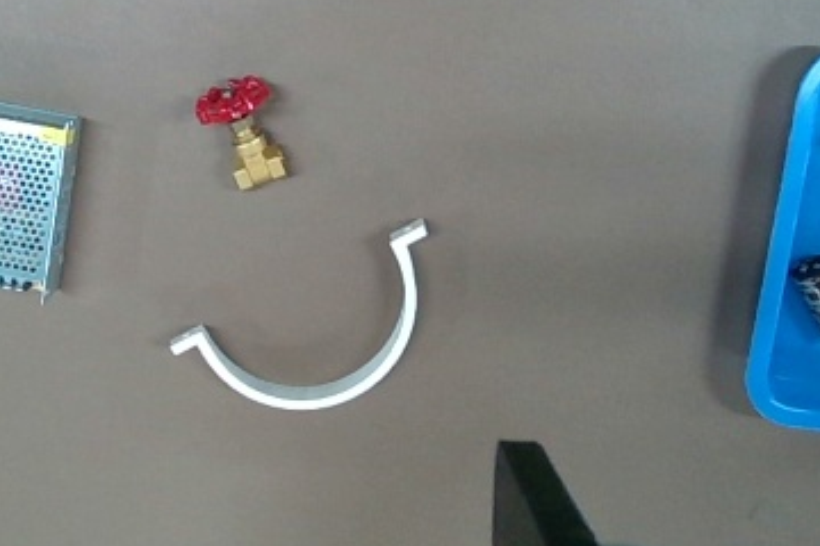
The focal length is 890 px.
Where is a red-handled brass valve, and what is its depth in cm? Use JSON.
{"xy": [228, 105], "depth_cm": 58.2}
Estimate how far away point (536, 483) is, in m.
0.132
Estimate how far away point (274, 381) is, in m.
0.649
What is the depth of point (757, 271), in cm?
62.1
